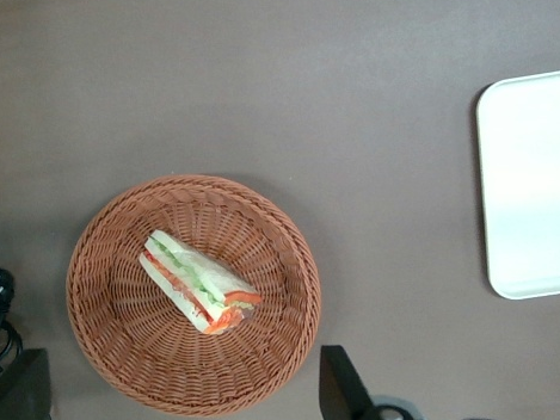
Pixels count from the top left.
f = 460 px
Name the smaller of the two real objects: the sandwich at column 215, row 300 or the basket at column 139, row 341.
The sandwich.
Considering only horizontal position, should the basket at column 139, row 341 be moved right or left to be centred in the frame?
Right.
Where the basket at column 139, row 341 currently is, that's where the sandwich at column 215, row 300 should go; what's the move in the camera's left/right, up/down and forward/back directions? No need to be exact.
0.10 meters left, 0.08 meters down, 0.10 meters forward.
